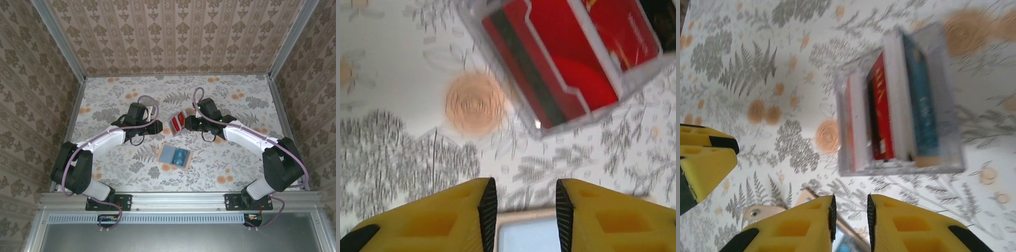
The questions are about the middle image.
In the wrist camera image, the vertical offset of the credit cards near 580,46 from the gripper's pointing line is 16 millimeters up.
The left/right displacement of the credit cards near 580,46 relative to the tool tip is 32 millimeters right.
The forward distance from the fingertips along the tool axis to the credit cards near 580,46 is 98 millimeters.
